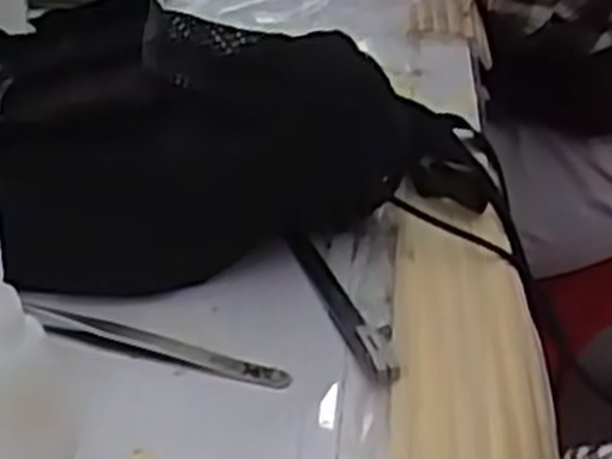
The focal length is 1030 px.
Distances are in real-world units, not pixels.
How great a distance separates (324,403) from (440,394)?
0.05 meters

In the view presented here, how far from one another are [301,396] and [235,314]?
59 millimetres

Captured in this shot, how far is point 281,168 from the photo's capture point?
0.46 metres

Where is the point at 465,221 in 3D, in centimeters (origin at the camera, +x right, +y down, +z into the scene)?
(8.4, -0.4, 54.2)

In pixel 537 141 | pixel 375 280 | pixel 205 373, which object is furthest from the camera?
pixel 537 141

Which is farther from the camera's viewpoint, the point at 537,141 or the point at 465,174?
the point at 537,141

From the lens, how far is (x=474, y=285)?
0.49 m

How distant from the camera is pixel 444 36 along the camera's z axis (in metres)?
0.76

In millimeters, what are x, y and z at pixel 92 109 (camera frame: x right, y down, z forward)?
(-87, -49, 420)

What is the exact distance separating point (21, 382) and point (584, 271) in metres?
0.90

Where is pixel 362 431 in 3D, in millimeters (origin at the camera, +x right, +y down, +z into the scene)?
(22, 79, 409)

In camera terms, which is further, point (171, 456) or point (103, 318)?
point (103, 318)

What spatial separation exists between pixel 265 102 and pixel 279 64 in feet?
0.07

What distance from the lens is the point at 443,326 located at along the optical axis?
0.46m

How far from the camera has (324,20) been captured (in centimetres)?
69.9

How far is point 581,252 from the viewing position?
3.560ft

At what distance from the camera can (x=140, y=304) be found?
466 mm

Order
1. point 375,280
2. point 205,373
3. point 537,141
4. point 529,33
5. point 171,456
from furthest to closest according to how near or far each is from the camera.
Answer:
point 537,141 > point 529,33 > point 375,280 > point 205,373 > point 171,456

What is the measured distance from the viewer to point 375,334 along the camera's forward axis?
18.03 inches

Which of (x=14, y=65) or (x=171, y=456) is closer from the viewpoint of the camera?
(x=171, y=456)

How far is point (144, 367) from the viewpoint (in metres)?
0.43

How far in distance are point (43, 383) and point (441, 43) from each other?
479 millimetres

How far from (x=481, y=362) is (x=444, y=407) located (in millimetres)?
36
